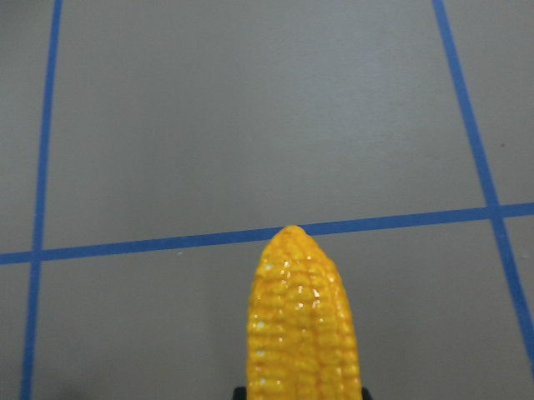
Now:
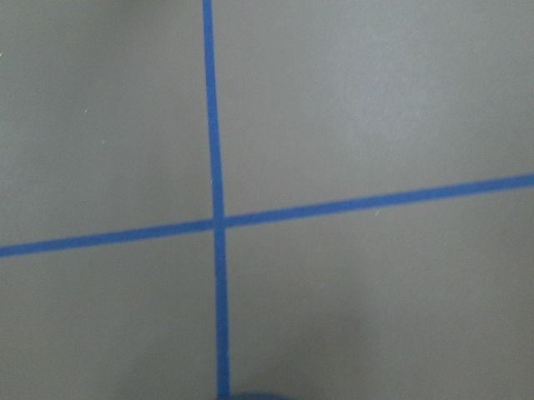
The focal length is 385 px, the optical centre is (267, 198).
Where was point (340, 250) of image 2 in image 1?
[103, 290]
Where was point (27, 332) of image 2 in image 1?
out of view
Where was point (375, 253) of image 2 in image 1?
[134, 296]
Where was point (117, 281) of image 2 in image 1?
out of view
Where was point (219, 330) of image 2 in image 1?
out of view
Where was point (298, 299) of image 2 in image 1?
[56, 336]
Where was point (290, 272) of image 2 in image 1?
[54, 310]
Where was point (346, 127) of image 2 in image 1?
[134, 166]
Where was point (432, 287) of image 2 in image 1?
[178, 332]
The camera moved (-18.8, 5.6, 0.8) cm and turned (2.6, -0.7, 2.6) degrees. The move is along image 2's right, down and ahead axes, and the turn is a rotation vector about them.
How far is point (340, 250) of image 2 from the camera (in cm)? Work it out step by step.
Match in image 1: (103, 290)
Lens distortion: small
Corrected for the turn = (103, 290) rotated by (-2.6, 0.7, -2.6) degrees = (111, 315)
Parallax in x = 111 - 340 = -229 px
Pixels from centre = 111 - 267 = -156 px
Depth = (focal length · move right - pixels from centre · move ahead) / parallax = (385 · (-18.8) - (-156) · 0.8) / (-229) = (-7238 - (-124.8)) / (-229) = -7113.2 / (-229) = 31.1 cm
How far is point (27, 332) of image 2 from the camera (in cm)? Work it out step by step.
Match in image 1: out of view, so can't triangulate
Estimated depth ≈ 32.4 cm
